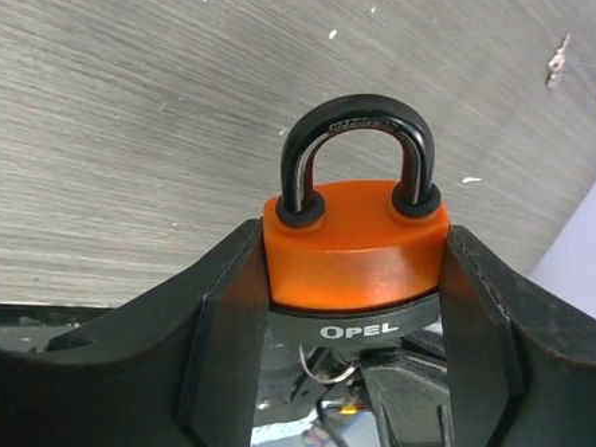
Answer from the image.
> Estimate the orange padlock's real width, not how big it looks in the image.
Something like 0.043 meters.
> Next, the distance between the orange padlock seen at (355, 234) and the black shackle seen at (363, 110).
Close to 0.033 meters.
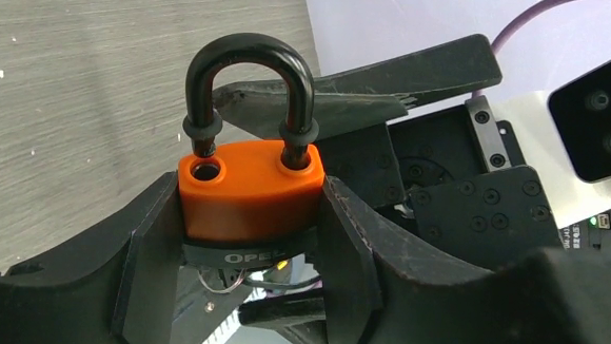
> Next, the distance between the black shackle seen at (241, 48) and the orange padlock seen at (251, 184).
Close to 0.041 meters.
